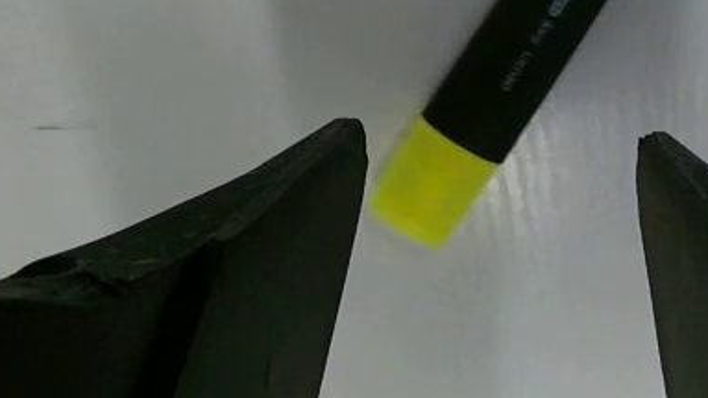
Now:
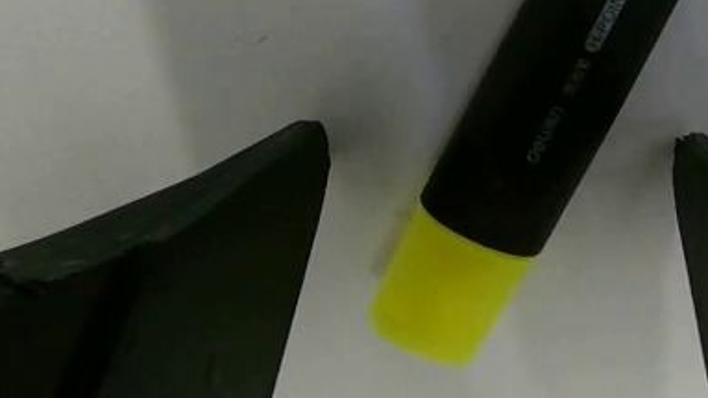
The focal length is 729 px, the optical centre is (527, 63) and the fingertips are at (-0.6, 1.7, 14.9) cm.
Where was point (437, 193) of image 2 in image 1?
[438, 109]
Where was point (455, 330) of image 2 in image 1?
[441, 216]
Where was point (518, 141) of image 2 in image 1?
[498, 74]
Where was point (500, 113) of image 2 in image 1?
[487, 54]
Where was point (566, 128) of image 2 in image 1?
[532, 68]
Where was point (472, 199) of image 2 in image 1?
[461, 116]
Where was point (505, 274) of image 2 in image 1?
[479, 175]
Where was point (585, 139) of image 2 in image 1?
[543, 78]
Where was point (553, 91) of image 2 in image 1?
[524, 41]
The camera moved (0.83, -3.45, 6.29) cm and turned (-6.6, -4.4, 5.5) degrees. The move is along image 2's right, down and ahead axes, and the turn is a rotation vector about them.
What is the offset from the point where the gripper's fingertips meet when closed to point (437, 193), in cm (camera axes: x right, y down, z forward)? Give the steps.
Same point in image 1: (438, 109)
Lens distortion: small
Without the rotation = (438, 109) rotated by (6.6, 4.4, -5.5) degrees = (495, 31)
Shift in y = 31 - 193 = -162 px
Pixels from centre = 31 - 63 = -32 px
Depth = (focal length * move down - pixels from centre * move ahead) / shift = (729 * (-3.45) - (-32) * 6.29) / (-162) = (-2515.05 - (-201.28)) / (-162) = -2313.77 / (-162) = 14.3 cm
Right of the camera = (x - centre x) * depth / focal length = (437 - 527) * 14.3 / 729 = -1.8 cm
Down from the camera = (y - centre y) * depth / focal length = (193 - 63) * 14.3 / 729 = 2.6 cm
Offset = (right, down, depth) - fingertips = (-1.8, 2.6, 14.3) - (-0.6, 1.7, 14.9) = (-1.2, 0.9, -0.6) cm
Is that point where the fingertips would close? yes
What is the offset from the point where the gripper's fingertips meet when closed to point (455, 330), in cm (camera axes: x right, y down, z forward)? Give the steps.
Same point in image 1: (441, 216)
Lens distortion: small
Without the rotation = (441, 216) rotated by (6.6, 4.4, -5.5) degrees = (509, 134)
Shift in y = 134 - 330 = -196 px
Pixels from centre = 134 - 63 = 71 px
Depth = (focal length * move down - pixels from centre * move ahead) / shift = (729 * (-3.45) - 71 * 6.29) / (-196) = (-2515.05 - 446.59) / (-196) = -2961.64 / (-196) = 15.1 cm
Right of the camera = (x - centre x) * depth / focal length = (455 - 527) * 15.1 / 729 = -1.5 cm
Down from the camera = (y - centre y) * depth / focal length = (330 - 63) * 15.1 / 729 = 5.5 cm
Offset = (right, down, depth) - fingertips = (-1.5, 5.5, 15.1) - (-0.6, 1.7, 14.9) = (-0.9, 3.8, 0.2) cm
Is that point where the fingertips would close? no
